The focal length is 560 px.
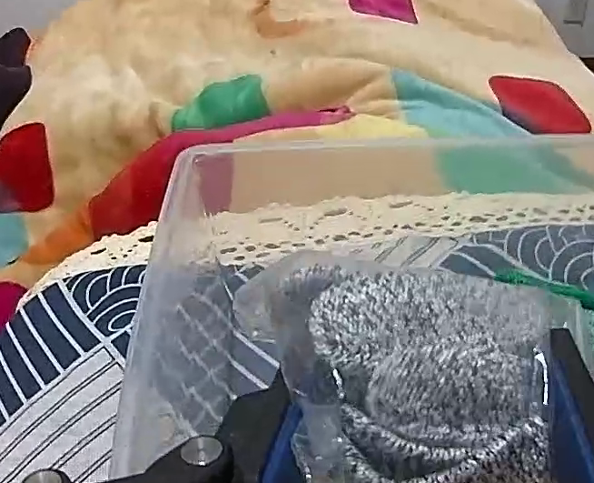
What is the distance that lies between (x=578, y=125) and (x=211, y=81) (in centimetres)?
35.3

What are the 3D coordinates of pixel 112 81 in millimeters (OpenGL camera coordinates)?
(-201, 160, -549)

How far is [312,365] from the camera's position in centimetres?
10.4

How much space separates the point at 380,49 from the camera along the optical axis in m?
0.518

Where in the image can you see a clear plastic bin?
(183, 198)

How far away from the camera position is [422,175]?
28.1cm

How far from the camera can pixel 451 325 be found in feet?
0.335

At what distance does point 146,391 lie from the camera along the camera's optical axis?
0.377 ft

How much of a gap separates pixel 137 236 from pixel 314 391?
19.2 centimetres

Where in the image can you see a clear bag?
(426, 380)

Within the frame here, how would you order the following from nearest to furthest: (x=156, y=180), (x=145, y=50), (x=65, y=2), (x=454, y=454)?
(x=454, y=454), (x=156, y=180), (x=145, y=50), (x=65, y=2)

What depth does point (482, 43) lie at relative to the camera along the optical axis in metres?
0.588

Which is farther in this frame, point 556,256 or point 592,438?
point 556,256

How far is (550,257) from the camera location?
230mm

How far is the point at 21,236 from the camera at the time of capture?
485mm

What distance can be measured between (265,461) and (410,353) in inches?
1.32

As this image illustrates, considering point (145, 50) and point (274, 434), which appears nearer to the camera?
point (274, 434)

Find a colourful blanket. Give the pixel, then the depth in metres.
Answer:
(291, 43), 0.550 metres

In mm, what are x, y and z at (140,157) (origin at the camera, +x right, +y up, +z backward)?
(-118, 59, -399)

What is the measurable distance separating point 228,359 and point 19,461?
91 mm
